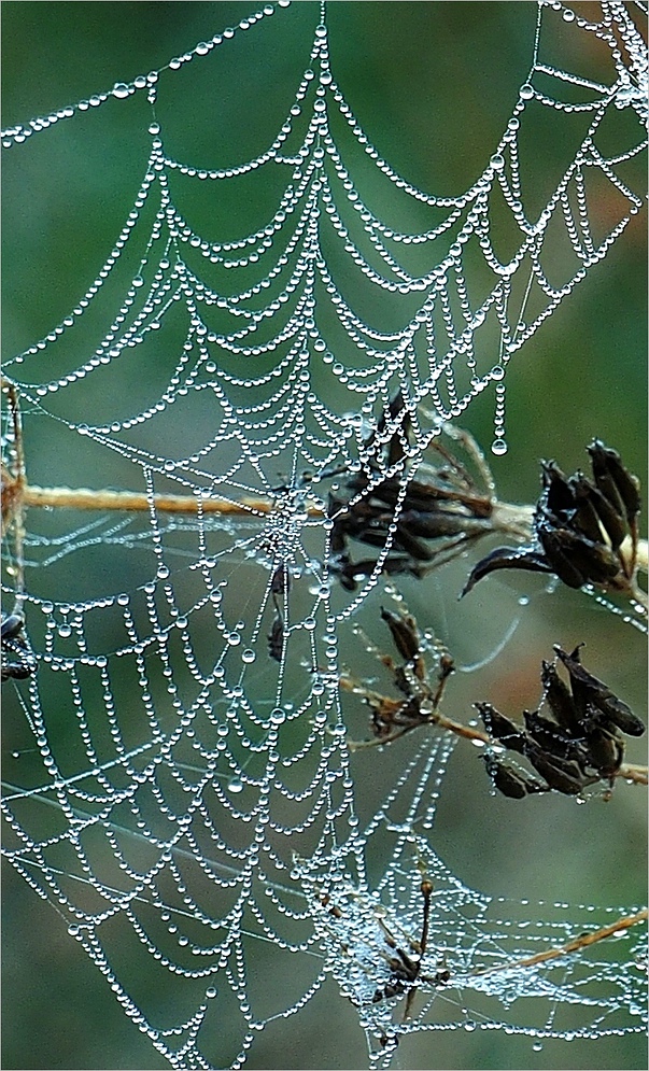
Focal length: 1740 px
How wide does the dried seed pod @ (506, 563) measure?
0.4 cm
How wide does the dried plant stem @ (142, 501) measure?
0.3 cm
